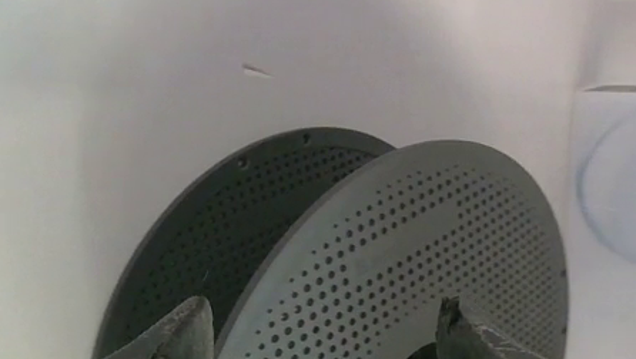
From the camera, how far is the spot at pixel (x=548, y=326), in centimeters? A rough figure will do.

26 cm

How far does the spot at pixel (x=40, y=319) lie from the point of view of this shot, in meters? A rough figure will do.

0.19 m

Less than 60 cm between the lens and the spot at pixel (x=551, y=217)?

Yes

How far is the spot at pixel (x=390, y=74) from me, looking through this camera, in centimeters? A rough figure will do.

27 cm

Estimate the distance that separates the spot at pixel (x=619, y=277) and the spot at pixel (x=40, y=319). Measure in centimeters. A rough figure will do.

34 cm

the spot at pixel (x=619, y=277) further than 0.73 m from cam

No

